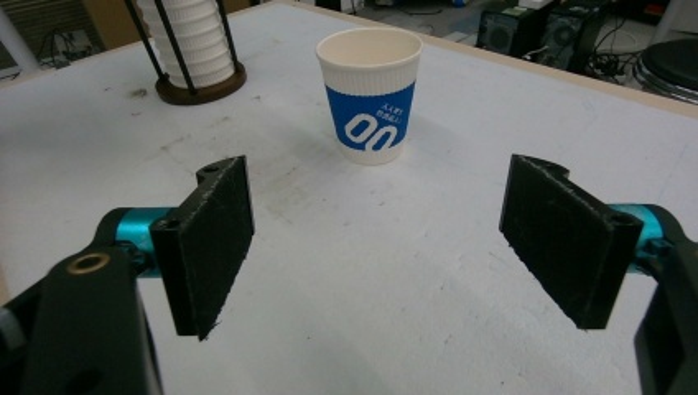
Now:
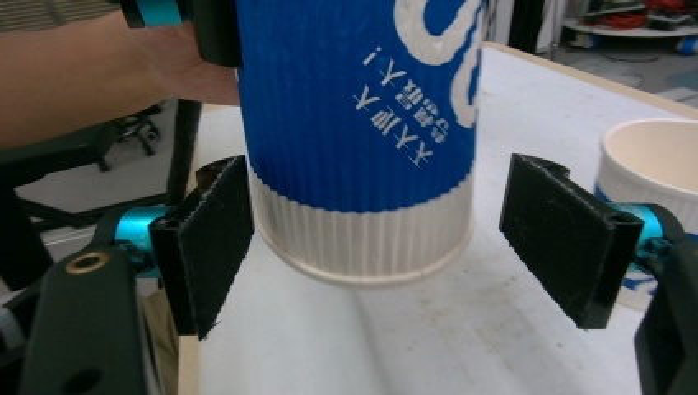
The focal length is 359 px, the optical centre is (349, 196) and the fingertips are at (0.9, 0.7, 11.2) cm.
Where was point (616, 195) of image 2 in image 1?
[333, 83]
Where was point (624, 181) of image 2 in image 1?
[335, 72]
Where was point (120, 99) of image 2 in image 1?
out of view
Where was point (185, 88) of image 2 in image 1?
out of view
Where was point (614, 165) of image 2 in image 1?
[325, 62]
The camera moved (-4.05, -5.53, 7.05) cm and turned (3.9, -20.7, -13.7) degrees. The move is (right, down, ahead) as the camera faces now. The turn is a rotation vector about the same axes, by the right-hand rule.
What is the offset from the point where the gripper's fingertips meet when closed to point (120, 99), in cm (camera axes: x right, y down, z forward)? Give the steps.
Same point in image 1: out of view, so can't triangulate
Depth by eye ≈ 24.6 cm
Right of the camera = (x - centre x) · depth / focal length = (120 - 349) · 24.6 / 359 = -15.7 cm
Down from the camera = (y - centre y) · depth / focal length = (99 - 196) · 24.6 / 359 = -6.6 cm
Offset = (right, down, depth) - fingertips = (-15.7, -6.6, 24.6) - (0.9, 0.7, 11.2) = (-16.6, -7.3, 13.4) cm
Would closing now pinch that exact spot? no
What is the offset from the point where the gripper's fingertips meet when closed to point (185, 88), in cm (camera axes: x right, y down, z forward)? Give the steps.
Same point in image 1: out of view, so can't triangulate
Depth by eye ≈ 22.3 cm
Right of the camera = (x - centre x) · depth / focal length = (185 - 349) · 22.3 / 359 = -10.2 cm
Down from the camera = (y - centre y) · depth / focal length = (88 - 196) · 22.3 / 359 = -6.7 cm
Offset = (right, down, depth) - fingertips = (-10.2, -6.7, 22.3) - (0.9, 0.7, 11.2) = (-11.1, -7.4, 11.1) cm
Would closing now pinch that exact spot? no
